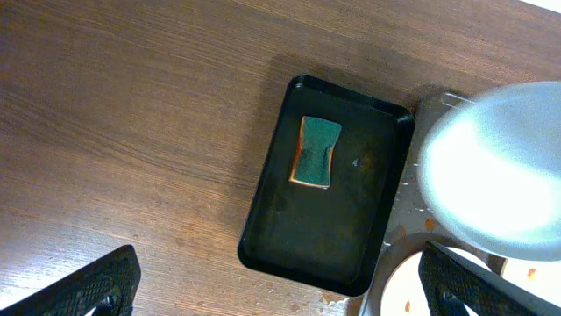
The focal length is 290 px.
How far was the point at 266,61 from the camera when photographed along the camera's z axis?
1.403 feet

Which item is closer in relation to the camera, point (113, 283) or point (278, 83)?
point (113, 283)

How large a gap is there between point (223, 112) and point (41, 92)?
0.257 m

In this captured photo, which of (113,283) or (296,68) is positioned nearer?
(113,283)

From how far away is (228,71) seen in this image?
0.422 m

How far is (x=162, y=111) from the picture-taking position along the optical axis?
16.17 inches

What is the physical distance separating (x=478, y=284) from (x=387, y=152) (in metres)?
0.381

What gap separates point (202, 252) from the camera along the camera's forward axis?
1.328ft

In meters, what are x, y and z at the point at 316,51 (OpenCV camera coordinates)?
(0.053, -0.164, 0.435)

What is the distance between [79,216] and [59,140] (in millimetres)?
111

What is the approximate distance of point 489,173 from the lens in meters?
0.294

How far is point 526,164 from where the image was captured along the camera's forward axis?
28.8 centimetres

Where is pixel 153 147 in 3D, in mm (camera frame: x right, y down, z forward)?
(-184, -15, 407)

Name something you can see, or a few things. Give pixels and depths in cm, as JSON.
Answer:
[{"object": "lifted plate", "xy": [500, 171], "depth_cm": 29.3}]

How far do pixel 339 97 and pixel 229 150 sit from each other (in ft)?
0.589

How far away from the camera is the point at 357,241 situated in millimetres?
421

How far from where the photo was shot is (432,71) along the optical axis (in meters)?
0.447
